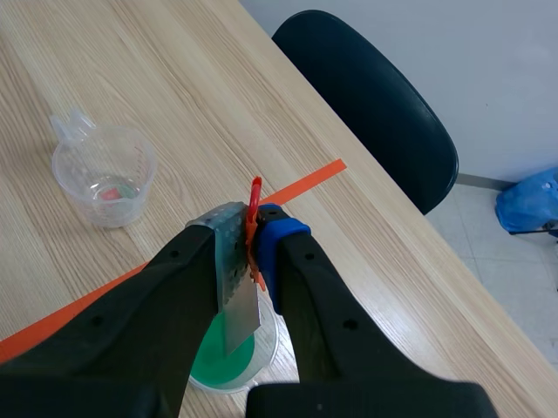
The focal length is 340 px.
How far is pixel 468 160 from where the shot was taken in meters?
1.542

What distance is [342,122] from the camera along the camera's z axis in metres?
0.600

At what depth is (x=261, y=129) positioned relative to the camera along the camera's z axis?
53.2 cm

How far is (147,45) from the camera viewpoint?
1.748 feet

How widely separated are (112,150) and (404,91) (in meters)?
0.468

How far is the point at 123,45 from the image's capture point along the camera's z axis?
0.517 metres

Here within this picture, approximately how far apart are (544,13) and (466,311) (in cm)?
92.1

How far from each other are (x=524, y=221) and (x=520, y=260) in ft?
0.628

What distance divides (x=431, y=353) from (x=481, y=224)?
4.696ft

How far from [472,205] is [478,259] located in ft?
0.956

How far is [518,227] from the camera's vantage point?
165.2 cm

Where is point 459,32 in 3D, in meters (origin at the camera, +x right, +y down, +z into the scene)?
(0.502, -0.499, 0.962)

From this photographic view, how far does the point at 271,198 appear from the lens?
0.479m

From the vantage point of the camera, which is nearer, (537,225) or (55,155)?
(55,155)

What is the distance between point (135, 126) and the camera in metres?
0.461

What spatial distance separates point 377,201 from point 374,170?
0.060 m

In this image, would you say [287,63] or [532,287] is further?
[532,287]

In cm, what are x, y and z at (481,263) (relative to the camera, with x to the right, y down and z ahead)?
(89.9, 25.7, 153.8)

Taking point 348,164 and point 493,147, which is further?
point 493,147

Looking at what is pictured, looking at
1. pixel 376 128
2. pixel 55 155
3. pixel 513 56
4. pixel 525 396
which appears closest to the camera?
pixel 55 155

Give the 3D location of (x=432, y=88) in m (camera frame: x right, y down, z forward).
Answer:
(0.499, -0.401, 1.143)

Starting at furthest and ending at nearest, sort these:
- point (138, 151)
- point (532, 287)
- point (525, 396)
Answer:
point (532, 287) → point (525, 396) → point (138, 151)

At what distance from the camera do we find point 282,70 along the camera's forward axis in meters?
0.611
